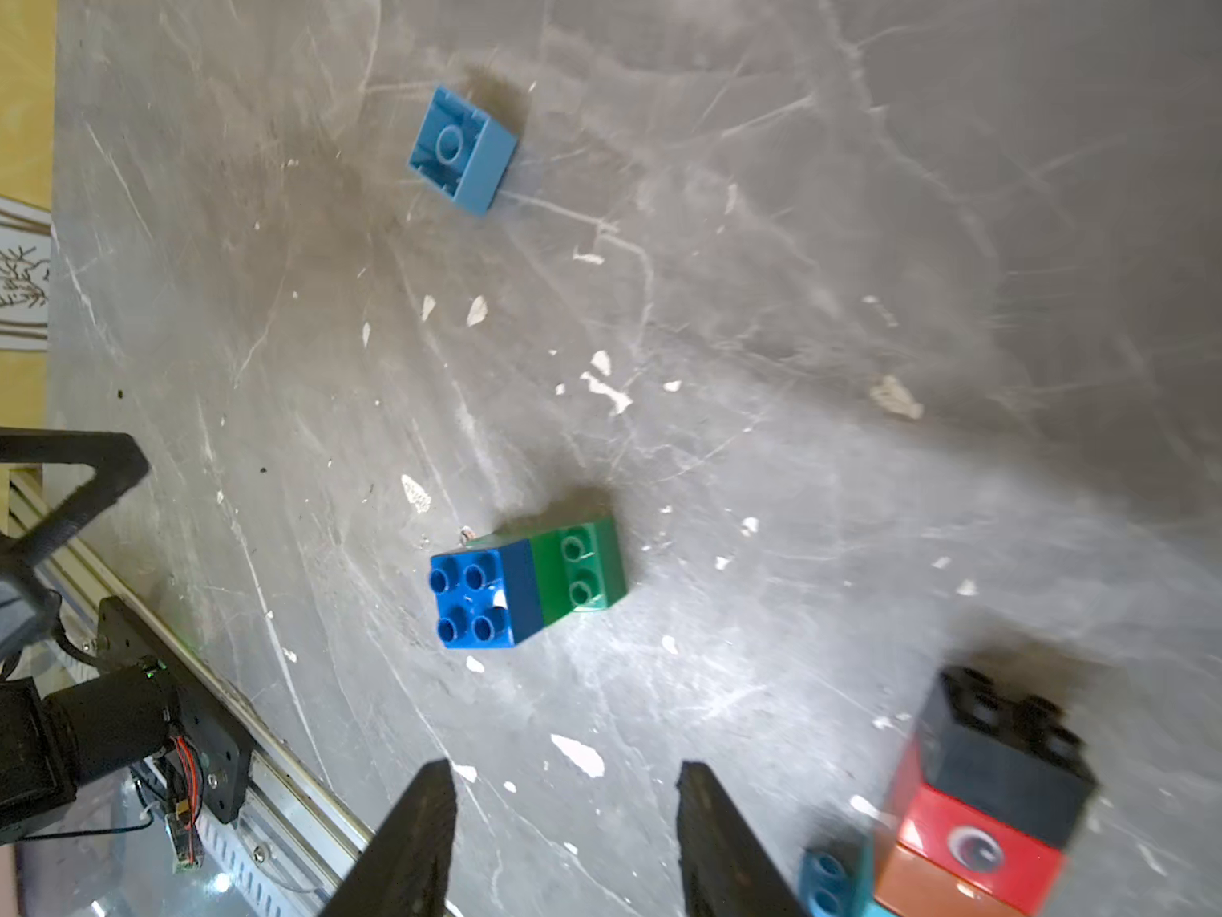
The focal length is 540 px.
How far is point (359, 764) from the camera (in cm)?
31.5
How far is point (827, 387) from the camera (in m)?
0.182
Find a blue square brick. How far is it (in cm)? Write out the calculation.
Pixel: (464, 148)
Endpoints: (421, 129), (502, 175)
Apparent span = √((502 − 421)² + (175 − 129)²) = 93 px
True span ≈ 3.9 cm
Distance = focal length × true span ÷ apparent span = 540 × 3.9 ÷ 93 = 22.6 cm
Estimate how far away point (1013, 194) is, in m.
0.155
